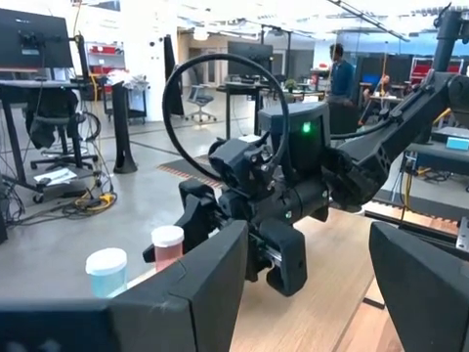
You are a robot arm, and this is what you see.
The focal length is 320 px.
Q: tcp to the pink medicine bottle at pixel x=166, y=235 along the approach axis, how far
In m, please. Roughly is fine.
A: 0.15 m or so.
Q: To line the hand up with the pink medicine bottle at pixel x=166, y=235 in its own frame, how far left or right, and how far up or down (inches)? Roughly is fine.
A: You'd move 4 in left and 3 in down.
